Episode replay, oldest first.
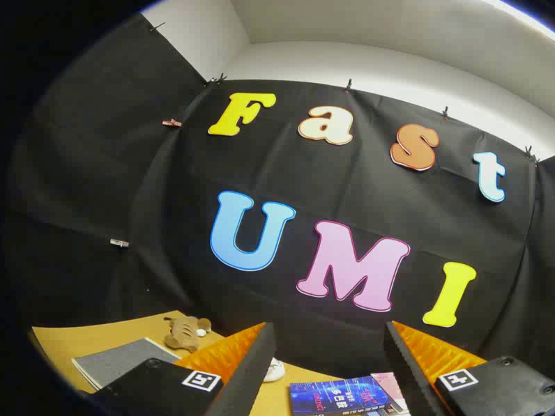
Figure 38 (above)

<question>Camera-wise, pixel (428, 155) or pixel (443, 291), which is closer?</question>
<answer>pixel (443, 291)</answer>
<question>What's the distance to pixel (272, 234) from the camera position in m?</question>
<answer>0.879 m</answer>
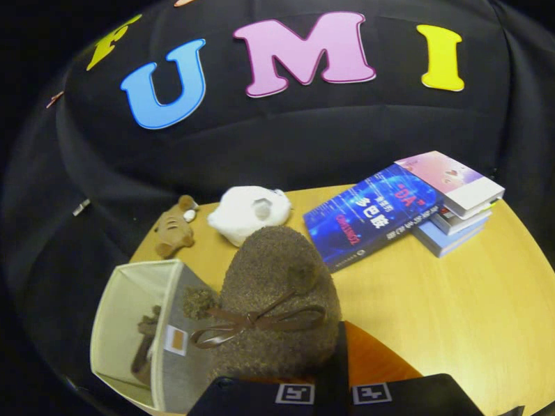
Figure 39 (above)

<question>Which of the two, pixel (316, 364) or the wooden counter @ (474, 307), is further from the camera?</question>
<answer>the wooden counter @ (474, 307)</answer>
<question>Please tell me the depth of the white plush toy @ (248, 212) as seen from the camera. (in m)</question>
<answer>0.495 m</answer>
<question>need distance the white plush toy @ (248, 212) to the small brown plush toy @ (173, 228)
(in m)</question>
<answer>0.279 m</answer>
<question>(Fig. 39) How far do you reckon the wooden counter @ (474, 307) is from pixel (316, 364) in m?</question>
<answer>0.348 m</answer>
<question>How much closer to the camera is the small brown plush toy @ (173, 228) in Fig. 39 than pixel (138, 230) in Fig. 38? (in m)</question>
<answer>0.424 m</answer>
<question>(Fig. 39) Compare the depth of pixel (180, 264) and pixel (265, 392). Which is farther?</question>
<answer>pixel (180, 264)</answer>
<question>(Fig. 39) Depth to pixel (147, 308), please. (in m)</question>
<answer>0.384 m</answer>
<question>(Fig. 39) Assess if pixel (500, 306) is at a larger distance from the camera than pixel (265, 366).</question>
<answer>yes</answer>
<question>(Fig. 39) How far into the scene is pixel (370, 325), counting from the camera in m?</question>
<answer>0.294 m</answer>
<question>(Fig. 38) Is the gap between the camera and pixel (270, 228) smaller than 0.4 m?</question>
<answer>no</answer>
